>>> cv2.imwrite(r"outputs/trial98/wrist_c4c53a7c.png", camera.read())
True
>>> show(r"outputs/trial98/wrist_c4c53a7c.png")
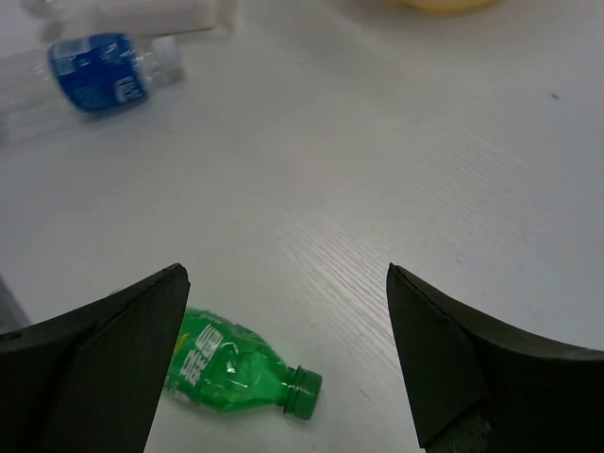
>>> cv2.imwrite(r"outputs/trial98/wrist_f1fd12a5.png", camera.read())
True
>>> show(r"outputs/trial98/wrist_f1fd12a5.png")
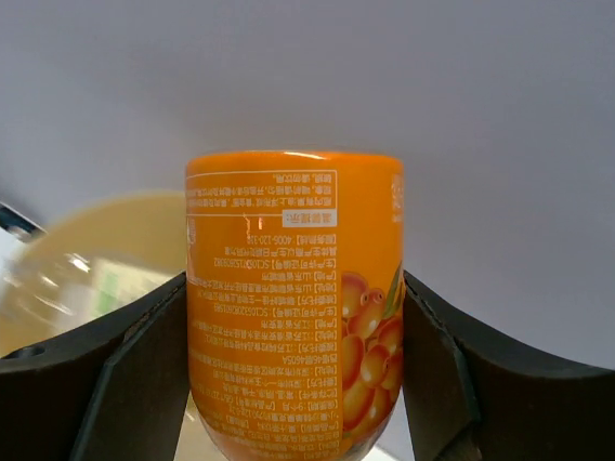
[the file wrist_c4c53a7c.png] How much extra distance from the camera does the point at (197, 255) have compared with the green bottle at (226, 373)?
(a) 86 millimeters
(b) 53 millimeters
a

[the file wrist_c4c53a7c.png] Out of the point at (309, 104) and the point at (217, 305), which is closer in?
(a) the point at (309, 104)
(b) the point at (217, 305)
b

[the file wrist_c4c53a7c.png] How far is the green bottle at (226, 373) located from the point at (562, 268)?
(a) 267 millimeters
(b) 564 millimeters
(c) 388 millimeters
a

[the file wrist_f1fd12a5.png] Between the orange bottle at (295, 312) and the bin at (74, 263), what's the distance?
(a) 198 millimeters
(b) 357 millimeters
b

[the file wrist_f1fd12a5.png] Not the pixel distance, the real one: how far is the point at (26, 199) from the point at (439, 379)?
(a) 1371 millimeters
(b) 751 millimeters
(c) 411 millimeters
b

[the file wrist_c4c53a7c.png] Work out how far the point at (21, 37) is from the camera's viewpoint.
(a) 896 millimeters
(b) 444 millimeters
b

